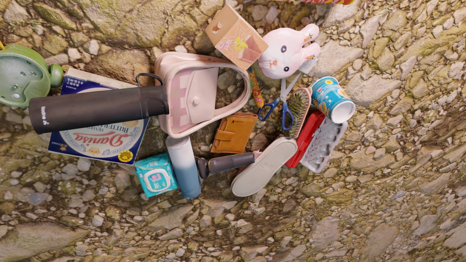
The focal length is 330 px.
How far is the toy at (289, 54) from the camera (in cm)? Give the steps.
Edges: (260, 55), (318, 55)
Actual size ≈ 13.4 cm
Size in pixels = 318 − 260 = 58 px
Depth = focal length × actual size ÷ size in pixels = 330 × 13.4 ÷ 58 = 76.2 cm
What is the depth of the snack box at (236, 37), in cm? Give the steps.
Edges: (213, 17), (257, 59)
Actual size ≈ 12.9 cm
Size in pixels = √((257 − 213)² + (59 − 17)²) = 61 px
Depth = focal length × actual size ÷ size in pixels = 330 × 12.9 ÷ 61 = 69.8 cm
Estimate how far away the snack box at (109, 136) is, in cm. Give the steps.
Edges: (51, 133), (137, 153)
Actual size ≈ 19.0 cm
Size in pixels = √((137 − 51)² + (153 − 133)²) = 88 px
Depth = focal length × actual size ÷ size in pixels = 330 × 19.0 ÷ 88 = 71.2 cm
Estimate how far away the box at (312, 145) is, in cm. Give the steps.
Edges: (319, 111), (289, 167)
Actual size ≈ 19.1 cm
Size in pixels = √((319 − 289)² + (167 − 111)²) = 64 px
Depth = focal length × actual size ÷ size in pixels = 330 × 19.1 ÷ 64 = 98.5 cm
